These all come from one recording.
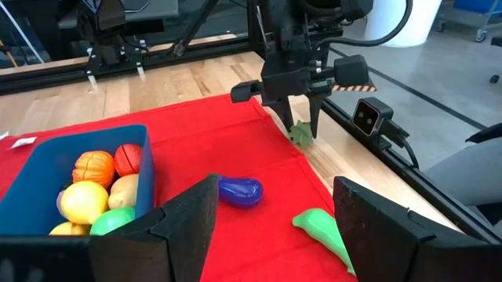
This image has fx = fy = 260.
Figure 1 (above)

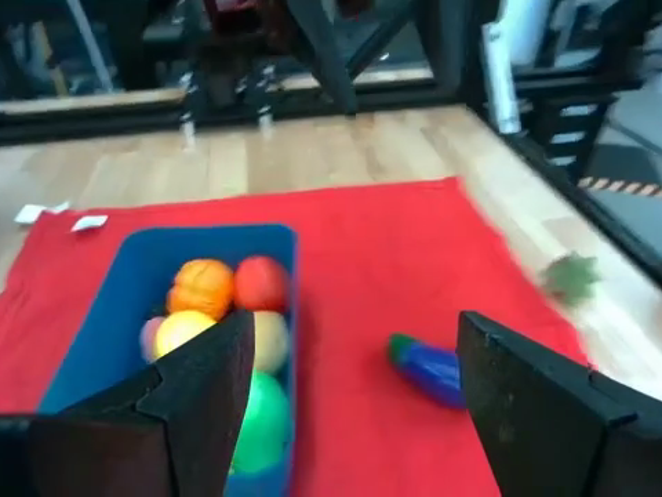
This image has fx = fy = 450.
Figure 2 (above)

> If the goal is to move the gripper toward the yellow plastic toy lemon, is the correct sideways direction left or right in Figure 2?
Left.
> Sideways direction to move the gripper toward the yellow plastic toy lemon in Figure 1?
Left.
